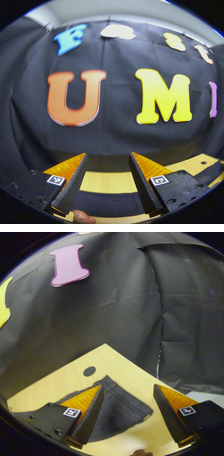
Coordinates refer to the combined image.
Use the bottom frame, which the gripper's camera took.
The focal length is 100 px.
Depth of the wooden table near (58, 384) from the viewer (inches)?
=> 12.8 in
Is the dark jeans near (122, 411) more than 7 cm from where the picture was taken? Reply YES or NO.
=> YES
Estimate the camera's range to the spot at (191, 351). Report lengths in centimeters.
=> 53.4 cm
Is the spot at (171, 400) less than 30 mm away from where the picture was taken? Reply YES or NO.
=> NO
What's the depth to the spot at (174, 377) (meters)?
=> 0.725 m
